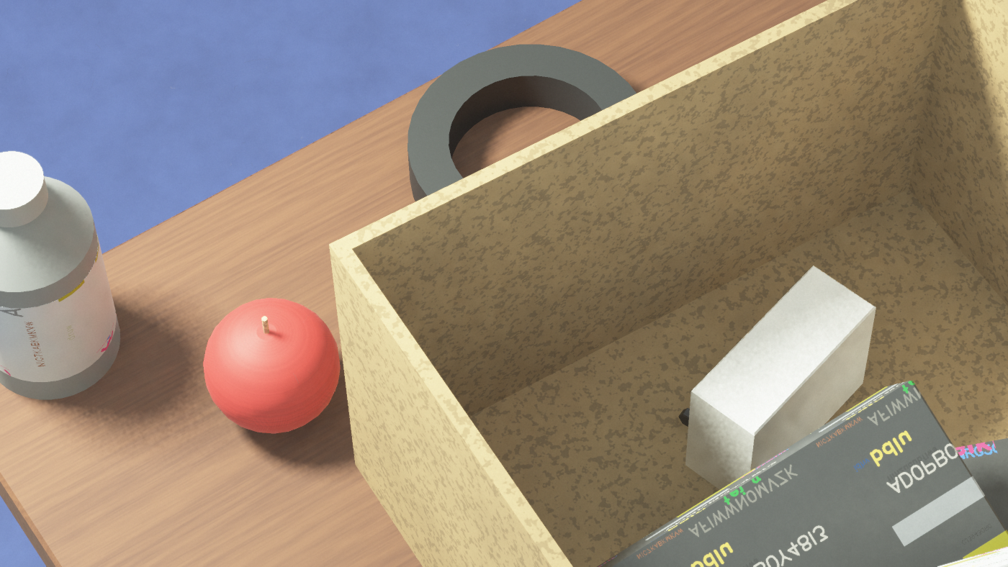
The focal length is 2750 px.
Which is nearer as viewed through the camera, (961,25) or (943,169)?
(961,25)

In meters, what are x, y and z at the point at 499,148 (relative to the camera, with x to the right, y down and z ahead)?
(-0.002, -0.064, 1.308)

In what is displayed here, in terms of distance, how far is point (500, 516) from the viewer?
1.023 m

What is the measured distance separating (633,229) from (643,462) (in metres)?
0.106

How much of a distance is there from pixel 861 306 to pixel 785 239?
9.1 centimetres

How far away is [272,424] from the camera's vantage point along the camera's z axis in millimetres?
1192

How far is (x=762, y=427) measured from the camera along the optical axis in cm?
114.4

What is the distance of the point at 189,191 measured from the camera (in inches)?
95.21

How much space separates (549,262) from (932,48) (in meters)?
0.197

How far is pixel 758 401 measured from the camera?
115.0cm

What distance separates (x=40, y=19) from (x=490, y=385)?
1415mm

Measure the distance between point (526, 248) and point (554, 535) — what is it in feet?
0.435

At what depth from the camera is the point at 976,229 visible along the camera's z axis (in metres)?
1.243

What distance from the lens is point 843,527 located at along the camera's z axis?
1068mm

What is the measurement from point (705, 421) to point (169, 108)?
1380 mm

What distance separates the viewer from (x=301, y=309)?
1201mm

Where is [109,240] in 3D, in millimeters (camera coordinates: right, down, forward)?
(-343, -37, 2390)

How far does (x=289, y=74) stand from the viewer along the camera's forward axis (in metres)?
2.490

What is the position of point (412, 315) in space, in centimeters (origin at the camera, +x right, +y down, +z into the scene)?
(-3.7, 1.3, 113.1)
